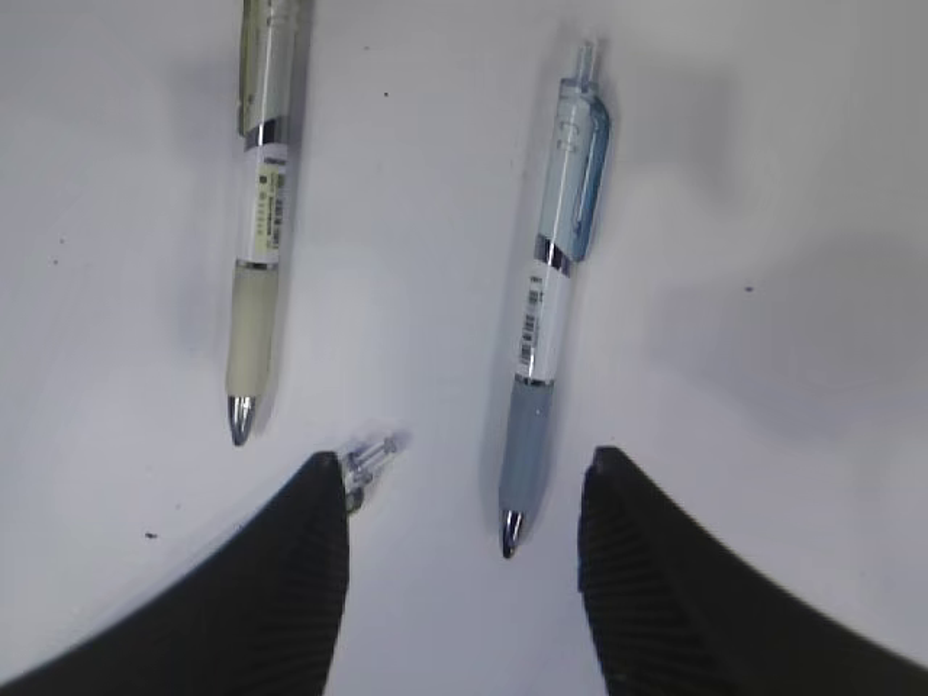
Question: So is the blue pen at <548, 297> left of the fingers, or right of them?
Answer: Right.

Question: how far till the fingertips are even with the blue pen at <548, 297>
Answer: 8 centimetres.

